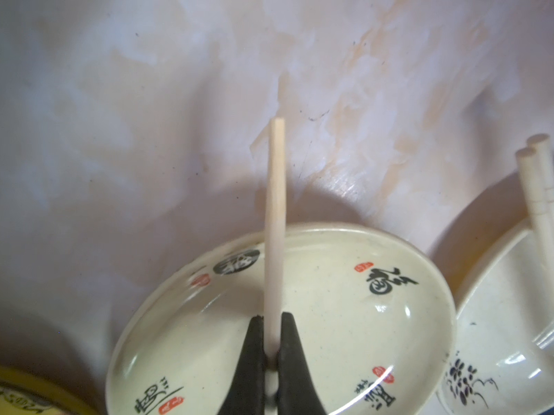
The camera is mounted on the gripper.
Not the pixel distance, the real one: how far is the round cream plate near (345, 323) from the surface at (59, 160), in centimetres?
A string stretched from the round cream plate near (345, 323) to the surface at (59, 160) would measure 13.7 centimetres.

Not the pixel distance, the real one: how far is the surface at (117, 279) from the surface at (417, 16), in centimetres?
A string stretched from the surface at (117, 279) to the surface at (417, 16) would measure 15.2 centimetres.

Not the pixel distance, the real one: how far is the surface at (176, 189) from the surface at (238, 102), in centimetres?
A string stretched from the surface at (176, 189) to the surface at (238, 102) would measure 3.8 centimetres.

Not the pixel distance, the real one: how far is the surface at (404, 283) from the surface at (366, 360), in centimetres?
A string stretched from the surface at (404, 283) to the surface at (366, 360) would measure 5.1 centimetres.

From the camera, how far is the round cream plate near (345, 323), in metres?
Relative to the camera, the round cream plate near (345, 323) sits at a depth of 0.120 metres.

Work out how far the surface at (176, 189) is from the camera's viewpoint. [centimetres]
The surface at (176, 189) appears at a camera distance of 8.7 centimetres.

